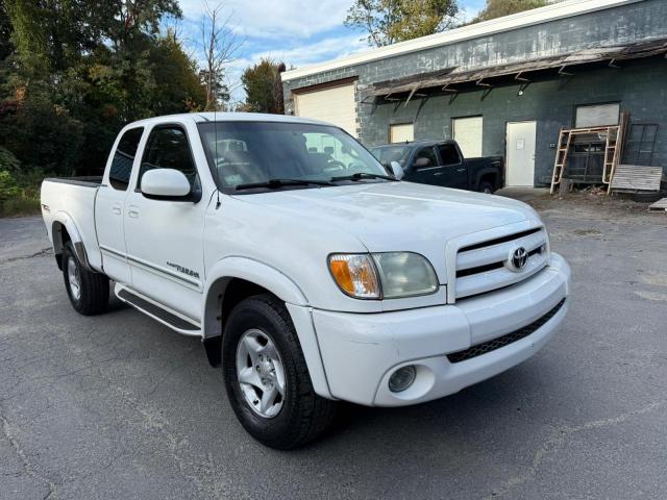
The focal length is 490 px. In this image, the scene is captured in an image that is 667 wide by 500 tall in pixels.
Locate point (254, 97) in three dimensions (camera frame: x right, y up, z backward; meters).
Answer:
(-7.31, 14.19, -45.91)

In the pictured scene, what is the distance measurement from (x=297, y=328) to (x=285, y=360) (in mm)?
220

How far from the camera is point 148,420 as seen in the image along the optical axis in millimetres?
3152

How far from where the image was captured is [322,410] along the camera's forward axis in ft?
8.31

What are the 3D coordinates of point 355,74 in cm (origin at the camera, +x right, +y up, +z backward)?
(90, 705, -1981)

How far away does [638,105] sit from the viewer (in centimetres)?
1325

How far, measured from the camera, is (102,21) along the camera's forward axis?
1116 inches

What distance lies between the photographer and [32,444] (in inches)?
115

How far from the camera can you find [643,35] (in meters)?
13.0

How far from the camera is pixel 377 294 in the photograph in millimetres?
2250

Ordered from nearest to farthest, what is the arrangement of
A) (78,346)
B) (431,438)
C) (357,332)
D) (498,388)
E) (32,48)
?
(357,332)
(431,438)
(498,388)
(78,346)
(32,48)

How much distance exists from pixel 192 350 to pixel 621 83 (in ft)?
45.8

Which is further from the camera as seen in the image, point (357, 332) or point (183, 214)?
point (183, 214)

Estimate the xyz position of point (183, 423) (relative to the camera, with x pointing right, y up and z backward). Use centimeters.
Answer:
(-94, -109, -311)

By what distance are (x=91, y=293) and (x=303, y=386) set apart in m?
3.52

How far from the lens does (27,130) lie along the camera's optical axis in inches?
780

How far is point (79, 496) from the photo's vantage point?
2.46 meters

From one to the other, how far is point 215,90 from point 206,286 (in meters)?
32.2

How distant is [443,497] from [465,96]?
16.3 metres

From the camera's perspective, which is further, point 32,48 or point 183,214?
point 32,48

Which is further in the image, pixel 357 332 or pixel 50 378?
pixel 50 378

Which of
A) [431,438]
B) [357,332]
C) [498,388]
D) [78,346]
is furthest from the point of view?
[78,346]

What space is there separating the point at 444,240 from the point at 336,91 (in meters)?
19.7
